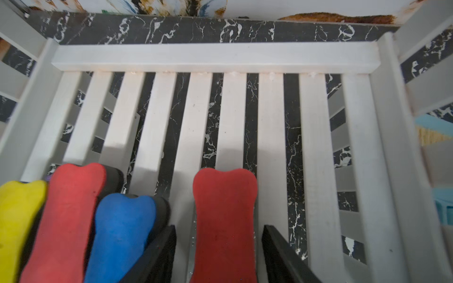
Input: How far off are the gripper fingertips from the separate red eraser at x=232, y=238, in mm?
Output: 17 millimeters.
